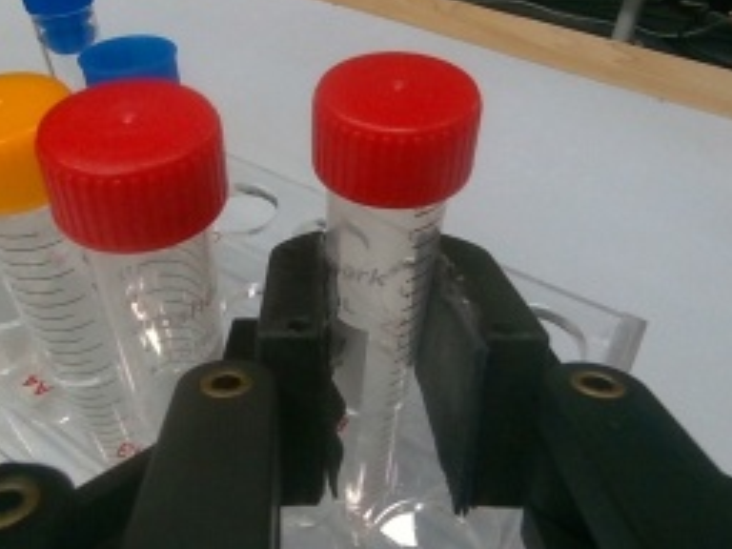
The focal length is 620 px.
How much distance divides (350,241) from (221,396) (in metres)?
0.02

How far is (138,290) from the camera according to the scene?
0.244 ft

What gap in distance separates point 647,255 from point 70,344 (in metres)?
0.21

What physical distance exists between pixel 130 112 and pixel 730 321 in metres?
0.22

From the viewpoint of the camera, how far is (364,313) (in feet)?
0.28

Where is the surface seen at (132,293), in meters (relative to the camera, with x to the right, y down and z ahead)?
(-0.029, 0.002, 0.075)

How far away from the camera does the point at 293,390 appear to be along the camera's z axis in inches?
2.93

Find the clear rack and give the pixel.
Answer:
[581,327]

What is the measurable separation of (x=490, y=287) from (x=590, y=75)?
0.34 metres

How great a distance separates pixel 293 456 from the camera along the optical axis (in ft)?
0.26

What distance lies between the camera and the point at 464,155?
2.69 inches

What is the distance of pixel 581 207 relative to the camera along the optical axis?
261 millimetres

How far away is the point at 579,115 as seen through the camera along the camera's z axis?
31.0 centimetres

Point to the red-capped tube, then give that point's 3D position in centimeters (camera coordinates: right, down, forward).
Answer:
[393,267], at (0.3, -0.1, 7.9)

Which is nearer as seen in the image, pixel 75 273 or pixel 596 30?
pixel 75 273

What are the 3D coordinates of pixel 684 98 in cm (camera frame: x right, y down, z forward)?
(18.0, -10.0, 36.4)

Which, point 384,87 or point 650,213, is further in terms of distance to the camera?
point 650,213

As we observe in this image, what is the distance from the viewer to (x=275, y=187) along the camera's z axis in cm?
15.1

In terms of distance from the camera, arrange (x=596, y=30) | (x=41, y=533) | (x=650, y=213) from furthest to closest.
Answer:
(x=596, y=30) > (x=650, y=213) > (x=41, y=533)
